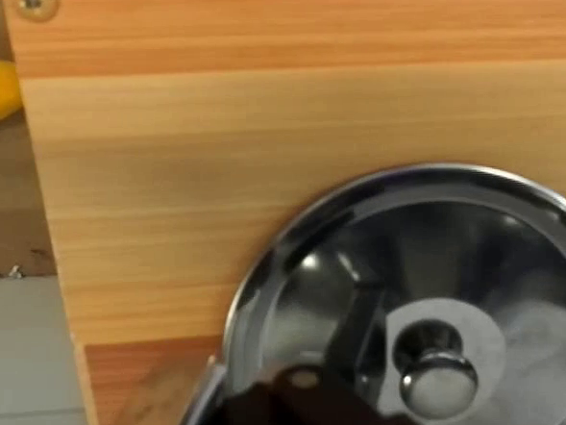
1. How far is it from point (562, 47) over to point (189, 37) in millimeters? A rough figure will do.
79 mm.
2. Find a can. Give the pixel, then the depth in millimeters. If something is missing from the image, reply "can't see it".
can't see it
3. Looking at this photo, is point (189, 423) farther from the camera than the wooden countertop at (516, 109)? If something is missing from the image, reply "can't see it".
No.
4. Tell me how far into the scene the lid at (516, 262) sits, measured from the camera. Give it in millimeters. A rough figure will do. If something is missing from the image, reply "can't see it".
160 mm.
